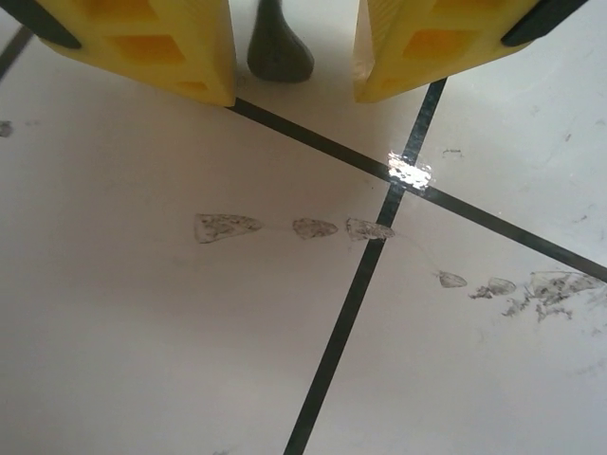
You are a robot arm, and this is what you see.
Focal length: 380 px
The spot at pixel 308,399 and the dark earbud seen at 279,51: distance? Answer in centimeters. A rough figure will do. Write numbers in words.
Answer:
Eight centimetres.
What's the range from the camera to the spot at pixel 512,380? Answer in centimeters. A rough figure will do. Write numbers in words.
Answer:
Nine centimetres.
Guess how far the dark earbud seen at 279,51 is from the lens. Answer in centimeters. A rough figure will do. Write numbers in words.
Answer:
Nine centimetres.
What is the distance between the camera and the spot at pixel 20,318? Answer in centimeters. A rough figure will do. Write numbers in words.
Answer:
Eight centimetres.
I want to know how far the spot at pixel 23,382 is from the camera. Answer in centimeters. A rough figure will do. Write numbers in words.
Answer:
Eight centimetres.
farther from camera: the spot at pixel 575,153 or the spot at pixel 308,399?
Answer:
The spot at pixel 575,153.
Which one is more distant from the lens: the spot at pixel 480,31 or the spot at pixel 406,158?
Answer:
The spot at pixel 406,158.
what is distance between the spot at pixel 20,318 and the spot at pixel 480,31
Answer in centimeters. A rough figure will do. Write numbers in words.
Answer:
Ten centimetres.
